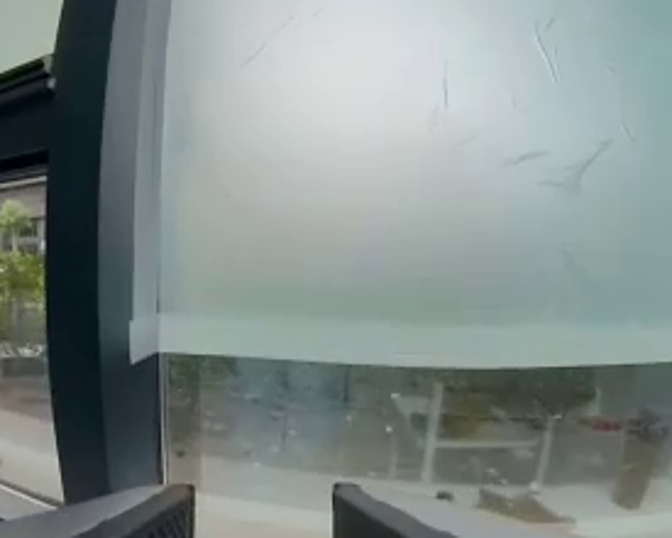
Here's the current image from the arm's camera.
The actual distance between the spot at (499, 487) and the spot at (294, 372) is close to thirty-two centimetres.
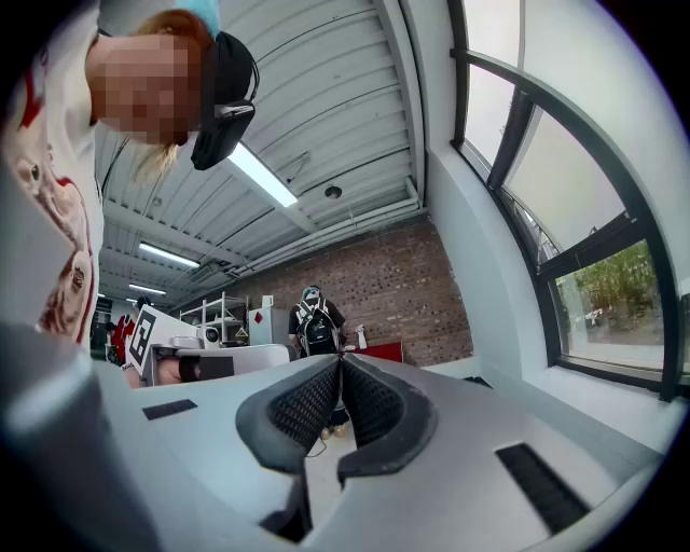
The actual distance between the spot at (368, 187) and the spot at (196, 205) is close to two hundred forty-eight centimetres.
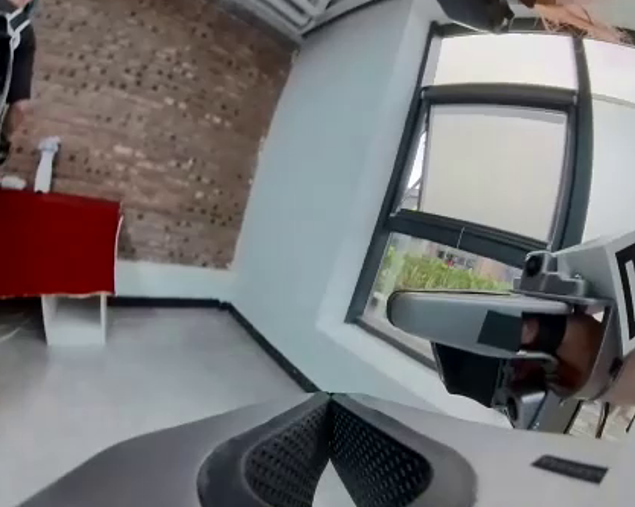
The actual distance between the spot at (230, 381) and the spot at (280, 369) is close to thirty-four centimetres.
